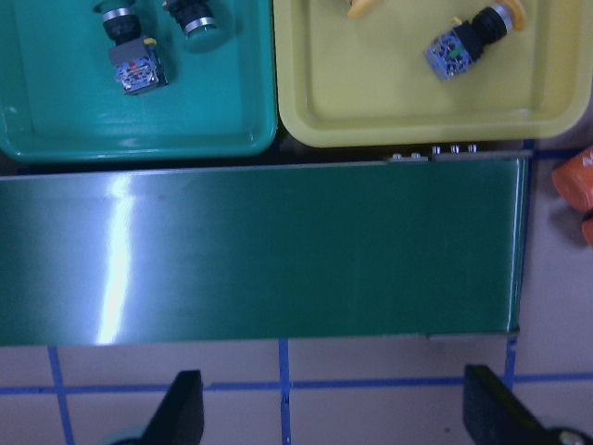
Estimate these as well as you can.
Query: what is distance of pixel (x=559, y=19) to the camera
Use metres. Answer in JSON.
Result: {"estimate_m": 0.366}
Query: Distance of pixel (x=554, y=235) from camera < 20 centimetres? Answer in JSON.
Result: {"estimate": false}
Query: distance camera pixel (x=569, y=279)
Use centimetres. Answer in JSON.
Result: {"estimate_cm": 43.4}
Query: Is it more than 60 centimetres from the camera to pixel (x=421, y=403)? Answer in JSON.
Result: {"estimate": false}
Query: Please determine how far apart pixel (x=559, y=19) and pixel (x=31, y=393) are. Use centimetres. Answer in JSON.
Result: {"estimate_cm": 64.1}
